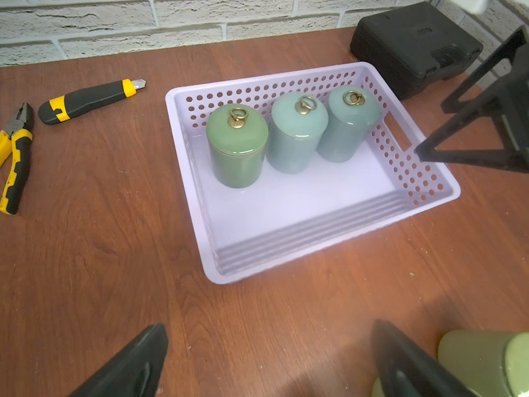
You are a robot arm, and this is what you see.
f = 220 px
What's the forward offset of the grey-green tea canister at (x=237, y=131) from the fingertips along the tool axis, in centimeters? 22.2 cm
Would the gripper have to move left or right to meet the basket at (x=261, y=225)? left
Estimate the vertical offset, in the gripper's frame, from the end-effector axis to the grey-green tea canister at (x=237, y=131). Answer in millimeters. 38 mm up
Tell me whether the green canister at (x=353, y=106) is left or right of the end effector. right
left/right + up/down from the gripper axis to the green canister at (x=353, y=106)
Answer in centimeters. 11.8 cm right; 6.0 cm up
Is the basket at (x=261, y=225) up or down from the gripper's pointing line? down
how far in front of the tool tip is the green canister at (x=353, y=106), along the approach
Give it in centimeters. 27.9 cm
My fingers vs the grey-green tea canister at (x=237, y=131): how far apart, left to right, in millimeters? 42 mm left
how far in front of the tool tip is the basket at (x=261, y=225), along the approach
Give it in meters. 0.217 m
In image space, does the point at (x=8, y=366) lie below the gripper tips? yes
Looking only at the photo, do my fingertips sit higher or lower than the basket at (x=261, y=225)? lower
